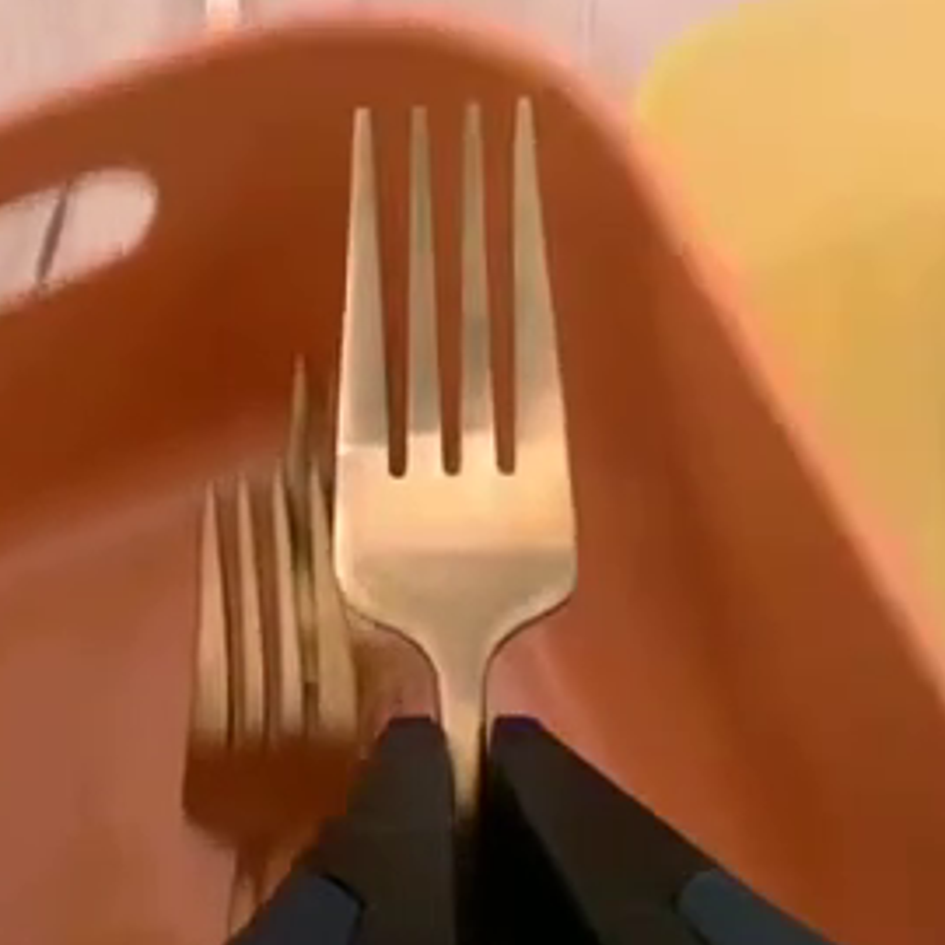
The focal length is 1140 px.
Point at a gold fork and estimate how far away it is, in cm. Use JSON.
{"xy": [271, 757], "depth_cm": 17.1}
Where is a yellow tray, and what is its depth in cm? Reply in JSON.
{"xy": [862, 110], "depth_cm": 21.4}
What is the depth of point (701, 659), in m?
0.147
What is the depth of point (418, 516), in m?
0.111
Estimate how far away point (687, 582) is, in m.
0.143
